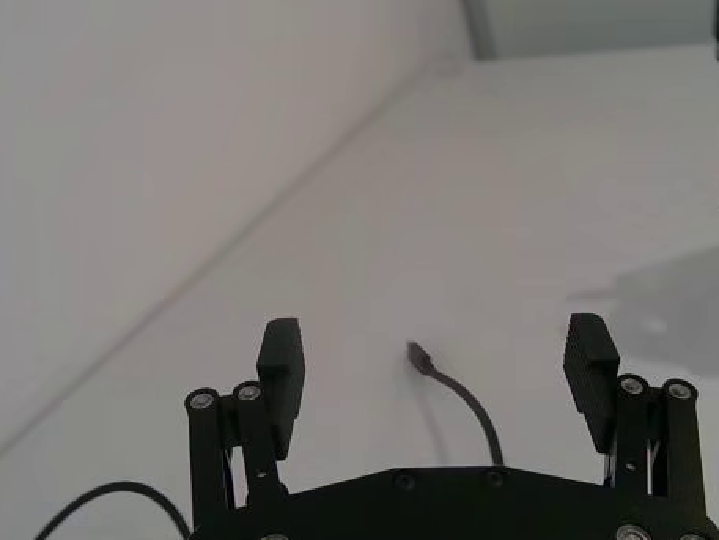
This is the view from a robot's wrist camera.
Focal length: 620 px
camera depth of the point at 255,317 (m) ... 0.488
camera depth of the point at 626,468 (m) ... 0.128
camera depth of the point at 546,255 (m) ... 0.418
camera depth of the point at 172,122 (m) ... 0.573
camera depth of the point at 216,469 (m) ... 0.140
